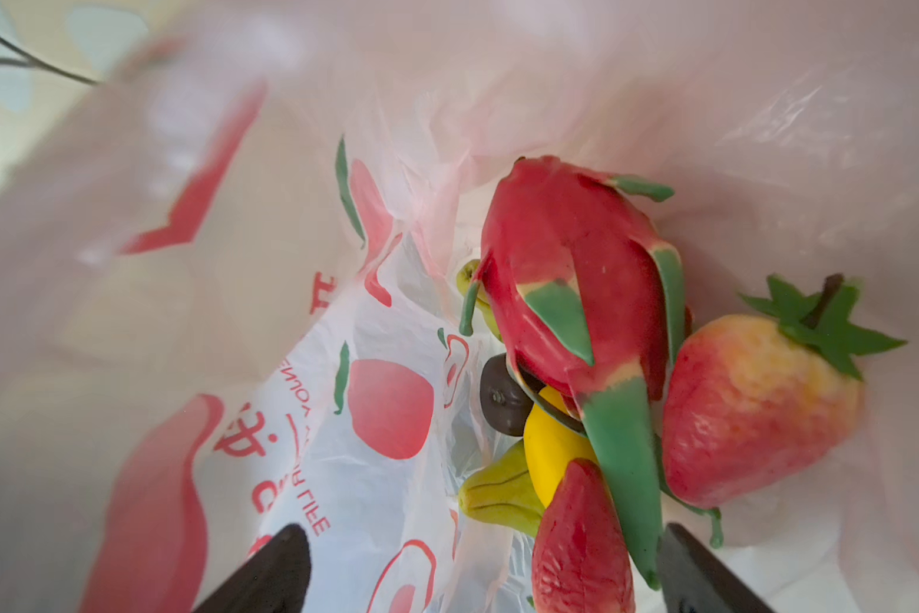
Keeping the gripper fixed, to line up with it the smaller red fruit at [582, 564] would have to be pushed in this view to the left.
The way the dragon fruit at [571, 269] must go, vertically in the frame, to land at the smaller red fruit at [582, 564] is down.
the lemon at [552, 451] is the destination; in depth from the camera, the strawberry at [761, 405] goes farther
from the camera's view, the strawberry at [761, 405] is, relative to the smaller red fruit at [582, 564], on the right.
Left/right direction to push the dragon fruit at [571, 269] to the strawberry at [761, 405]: right.
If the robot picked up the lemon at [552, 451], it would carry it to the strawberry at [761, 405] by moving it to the right in the frame.
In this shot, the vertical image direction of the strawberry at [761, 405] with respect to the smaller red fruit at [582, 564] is up.
